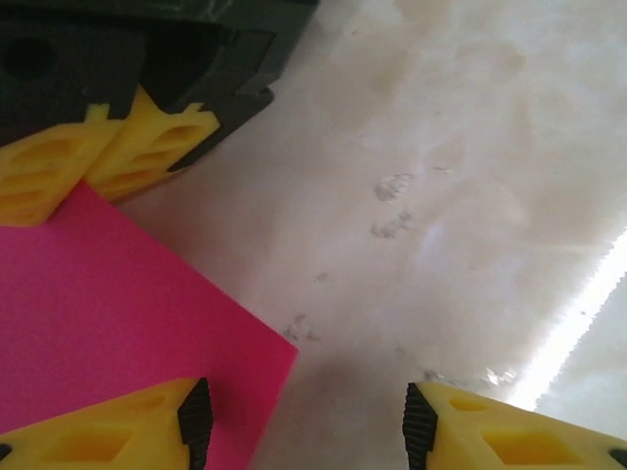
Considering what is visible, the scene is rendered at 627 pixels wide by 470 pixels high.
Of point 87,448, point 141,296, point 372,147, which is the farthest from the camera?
point 372,147

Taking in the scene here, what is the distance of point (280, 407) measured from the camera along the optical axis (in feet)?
0.395

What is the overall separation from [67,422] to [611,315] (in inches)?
4.86

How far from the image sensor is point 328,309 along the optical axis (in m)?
0.122

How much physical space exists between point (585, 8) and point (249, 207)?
0.107m

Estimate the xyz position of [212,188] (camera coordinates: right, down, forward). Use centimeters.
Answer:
(-2.9, -1.3, 12.9)

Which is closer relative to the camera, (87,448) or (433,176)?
(87,448)

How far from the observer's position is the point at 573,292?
0.380ft

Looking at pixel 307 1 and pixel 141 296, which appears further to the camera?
pixel 141 296

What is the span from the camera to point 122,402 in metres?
0.078

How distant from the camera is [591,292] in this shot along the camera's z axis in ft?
0.378

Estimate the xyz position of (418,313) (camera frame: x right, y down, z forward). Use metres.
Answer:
(0.028, 0.021, 0.119)

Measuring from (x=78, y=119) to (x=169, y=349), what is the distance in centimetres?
6.0

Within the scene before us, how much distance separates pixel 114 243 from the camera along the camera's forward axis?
4.13 inches

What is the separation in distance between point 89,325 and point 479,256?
0.329ft

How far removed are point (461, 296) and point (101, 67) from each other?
98 mm

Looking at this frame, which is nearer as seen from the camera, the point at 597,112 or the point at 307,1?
the point at 307,1

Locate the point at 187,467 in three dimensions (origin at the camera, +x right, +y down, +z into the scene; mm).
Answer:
(-23, 42, 80)

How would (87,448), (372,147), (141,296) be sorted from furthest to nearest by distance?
(372,147)
(141,296)
(87,448)

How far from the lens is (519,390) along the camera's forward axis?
0.376 ft

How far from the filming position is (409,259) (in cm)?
12.1

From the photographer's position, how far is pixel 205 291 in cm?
10.4
